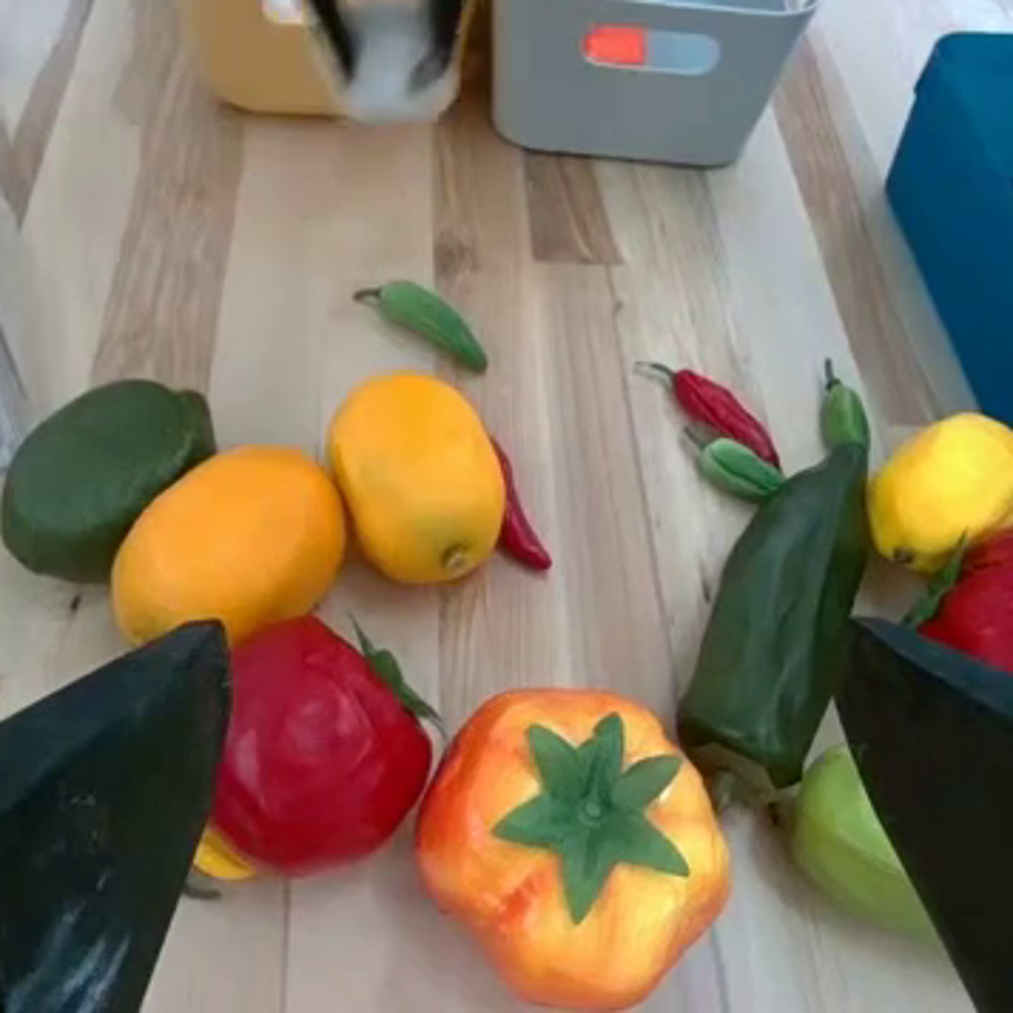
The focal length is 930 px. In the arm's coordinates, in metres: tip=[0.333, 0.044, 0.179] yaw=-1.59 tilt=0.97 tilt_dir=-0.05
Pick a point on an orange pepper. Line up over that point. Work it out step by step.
Orange pepper: at (573, 852)
Going straight down, the gripper lands at: (470, 917)
Offset right in the picture ≈ 0.023 m
Offset up in the picture ≈ 0.011 m
Picture right, in the arm's axes = (cos(yaw), sin(yaw)) = (cos(-1.59), sin(-1.59)) = (-0.019, -1.000)
Picture up, in the arm's axes = (-sin(yaw), cos(yaw)) = (1.000, -0.019)
Move = offset right * picture right + offset up * picture up = 0.023 * (-0.019, -1.000) + 0.011 * (1.000, -0.019) = (0.011, -0.023) m
Goal = tip + move = (0.333, 0.044) + (0.011, -0.023) = (0.344, 0.021) m
Distance to move = sqrt(0.011^2 + (-0.023)^2) = 0.025 m
Lined up already (within 0.02 m)? 0.025 >= 0.02, so no
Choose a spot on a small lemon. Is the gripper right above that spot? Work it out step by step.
Small lemon: at (954, 488)
Going straight down, the gripper lands at: (470, 917)
Offset right in the picture ≈ 0.158 m
Offset up in the picture ≈ 0.133 m
Picture right, in the arm's axes = (cos(yaw), sin(yaw)) = (cos(-1.59), sin(-1.59)) = (-0.019, -1.000)
Picture up, in the arm's axes = (-sin(yaw), cos(yaw)) = (1.000, -0.019)
Move = offset right * picture right + offset up * picture up = 0.158 * (-0.019, -1.000) + 0.133 * (1.000, -0.019) = (0.130, -0.161) m
Goal = tip + move = (0.333, 0.044) + (0.130, -0.161) = (0.463, -0.117) m
Distance to move = sqrt(0.130^2 + (-0.161)^2) = 0.207 m
Lined up (within 0.02 m)? 0.207 >= 0.02, so no
